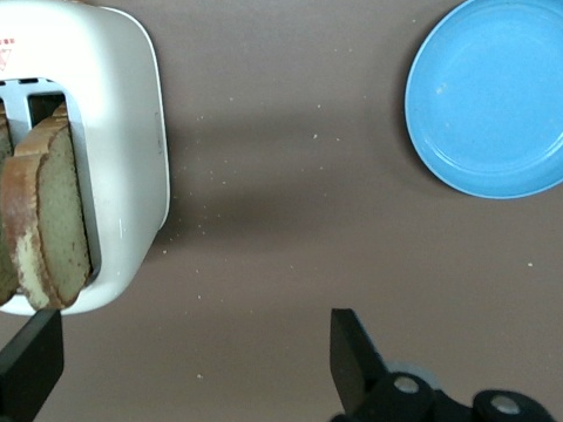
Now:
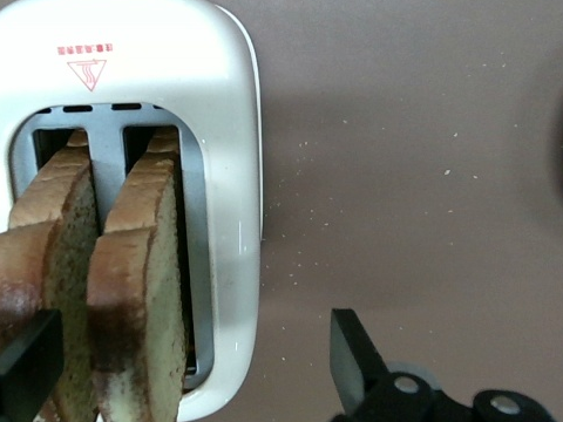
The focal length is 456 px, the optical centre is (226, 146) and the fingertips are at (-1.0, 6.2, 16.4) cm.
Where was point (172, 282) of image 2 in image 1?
[71, 201]
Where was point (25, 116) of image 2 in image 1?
out of view
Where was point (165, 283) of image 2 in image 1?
[63, 197]
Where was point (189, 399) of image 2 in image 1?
[86, 290]
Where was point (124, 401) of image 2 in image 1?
[28, 256]
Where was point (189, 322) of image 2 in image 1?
[87, 236]
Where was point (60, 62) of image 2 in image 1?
out of view
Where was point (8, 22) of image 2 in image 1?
out of view
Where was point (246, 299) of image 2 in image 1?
[121, 214]
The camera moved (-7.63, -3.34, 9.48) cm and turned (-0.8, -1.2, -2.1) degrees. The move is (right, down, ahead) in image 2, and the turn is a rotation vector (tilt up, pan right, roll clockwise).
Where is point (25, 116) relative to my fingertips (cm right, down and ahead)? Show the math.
Match in image 1: out of view, so can't triangulate
Depth by eye ≈ 20.0 cm
Right of the camera = (x - centre x) · depth / focal length = (25 - 226) · 20.0 / 456 = -8.8 cm
Down from the camera = (y - centre y) · depth / focal length = (116 - 146) · 20.0 / 456 = -1.3 cm
Offset = (right, down, depth) - fingertips = (-8.8, -1.3, 20.0) - (-1.0, 6.2, 16.4) = (-7.8, -7.5, 3.6) cm
Would closing now pinch that exact spot? no
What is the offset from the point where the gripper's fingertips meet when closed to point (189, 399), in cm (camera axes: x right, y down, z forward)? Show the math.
Match in image 1: (86, 290)
Lens distortion: small
With the camera's turn undone = (86, 290) rotated by (0.8, 1.2, 2.1) degrees = (92, 277)
Parallax in y = 277 - 399 = -122 px
Pixels from centre = 277 - 146 = 131 px
Depth = (focal length · move down - pixels from centre · move ahead) / parallax = (456 · (-3.34) - 131 · 9.48) / (-122) = (-1523.04 - 1241.88) / (-122) = -2764.92 / (-122) = 22.7 cm
Right of the camera = (x - centre x) · depth / focal length = (189 - 226) · 22.7 / 456 = -1.8 cm
Down from the camera = (y - centre y) · depth / focal length = (399 - 146) · 22.7 / 456 = 12.6 cm
Offset = (right, down, depth) - fingertips = (-1.8, 12.6, 22.7) - (-1.0, 6.2, 16.4) = (-0.8, 6.4, 6.3) cm
Would closing now pinch that exact spot? no
